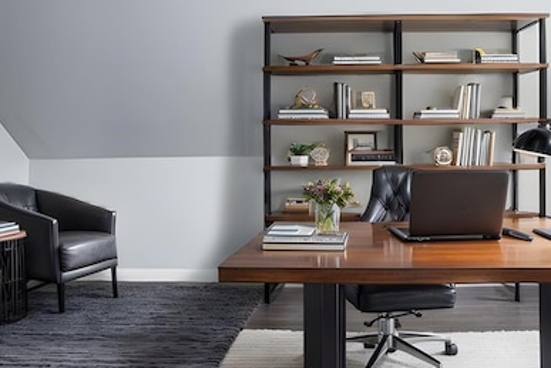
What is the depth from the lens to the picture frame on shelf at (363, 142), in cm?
449.2
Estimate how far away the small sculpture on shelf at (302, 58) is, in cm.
420.7
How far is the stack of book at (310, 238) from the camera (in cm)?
195.1
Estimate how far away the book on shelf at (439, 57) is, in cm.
413.7
